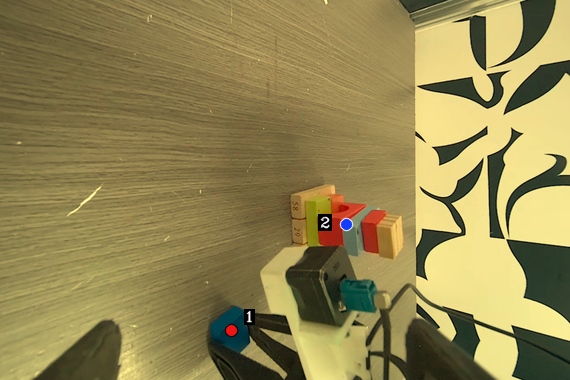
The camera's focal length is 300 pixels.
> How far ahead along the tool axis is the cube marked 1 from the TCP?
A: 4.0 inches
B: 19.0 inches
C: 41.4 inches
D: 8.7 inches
A
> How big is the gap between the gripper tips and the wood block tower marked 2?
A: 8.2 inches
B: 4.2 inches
A
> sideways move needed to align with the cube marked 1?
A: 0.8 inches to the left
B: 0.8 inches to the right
A
